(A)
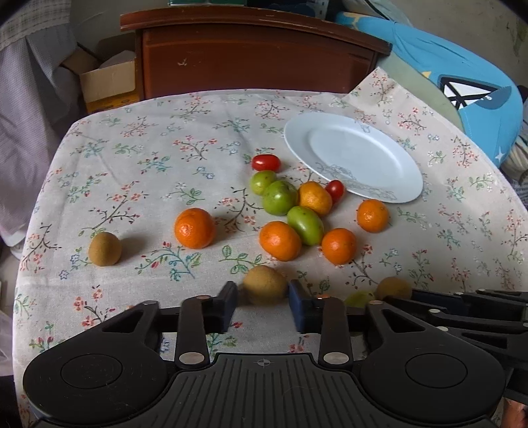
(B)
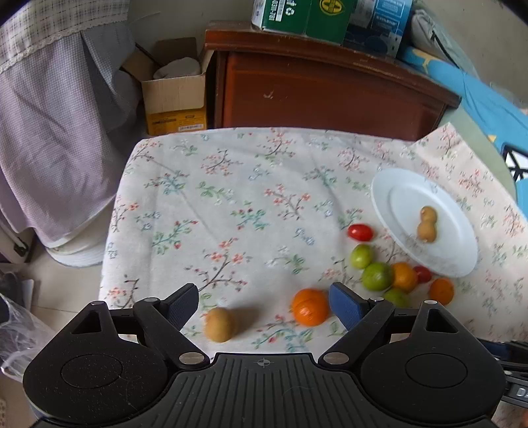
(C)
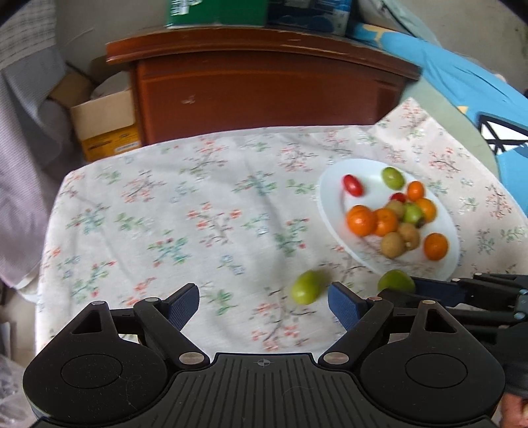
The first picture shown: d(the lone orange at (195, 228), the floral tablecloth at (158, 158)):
5.4 inches.
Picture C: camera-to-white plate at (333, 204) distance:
10.6 inches.
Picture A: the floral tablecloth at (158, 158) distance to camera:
10.2 inches.
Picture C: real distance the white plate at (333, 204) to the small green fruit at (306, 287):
4.5 inches.
